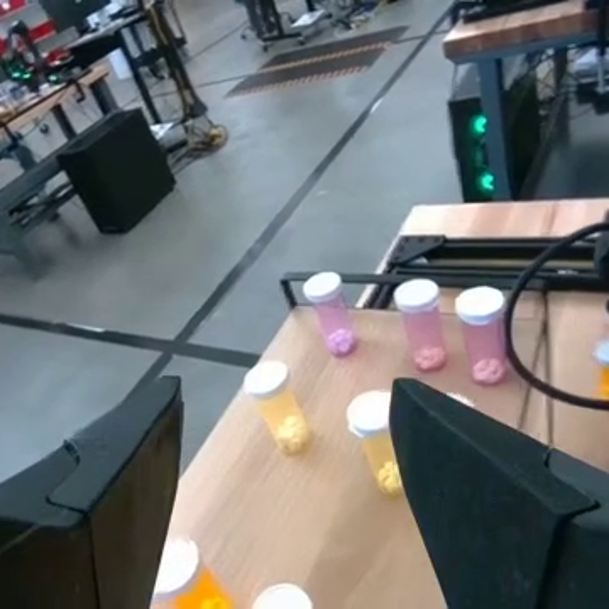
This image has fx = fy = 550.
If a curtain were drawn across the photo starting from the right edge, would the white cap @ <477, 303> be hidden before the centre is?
yes

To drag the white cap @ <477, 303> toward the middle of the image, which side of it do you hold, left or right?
left

